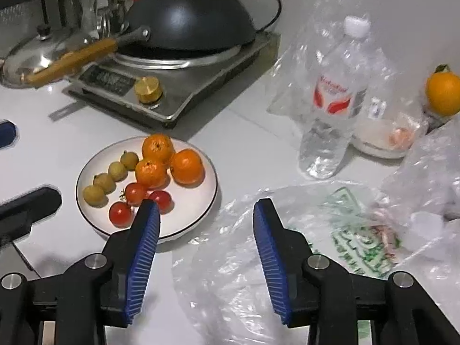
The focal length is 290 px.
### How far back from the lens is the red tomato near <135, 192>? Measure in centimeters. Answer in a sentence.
I'd say 33.6 cm.

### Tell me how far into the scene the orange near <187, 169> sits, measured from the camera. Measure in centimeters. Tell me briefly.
Close to 35.7 cm.

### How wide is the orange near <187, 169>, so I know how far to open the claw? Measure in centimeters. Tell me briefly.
Just about 4.1 cm.

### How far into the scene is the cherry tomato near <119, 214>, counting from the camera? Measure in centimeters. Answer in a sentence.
It's roughly 31.1 cm from the lens.

